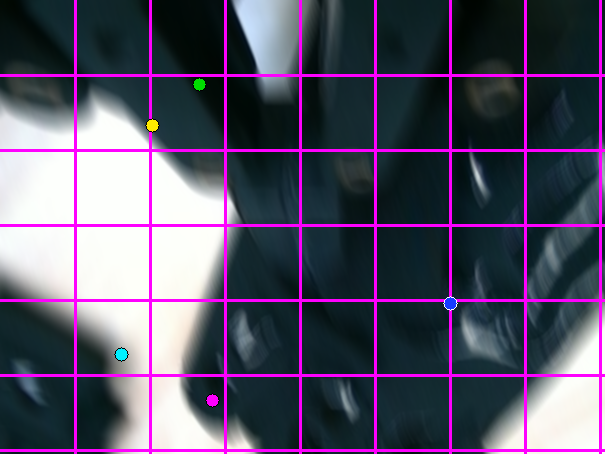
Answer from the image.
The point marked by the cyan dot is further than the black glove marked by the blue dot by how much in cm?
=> It's 3.9 centimetres deeper.
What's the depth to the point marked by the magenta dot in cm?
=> Estimated at 13.4 centimetres.
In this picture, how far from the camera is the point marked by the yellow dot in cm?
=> Depth: 6.5 centimetres.
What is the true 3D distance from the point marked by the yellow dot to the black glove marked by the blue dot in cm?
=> Around 8.4 centimetres.
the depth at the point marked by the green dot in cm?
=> Maybe 5.8 centimetres.
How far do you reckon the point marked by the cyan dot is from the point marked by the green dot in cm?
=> approx 11.9 centimetres
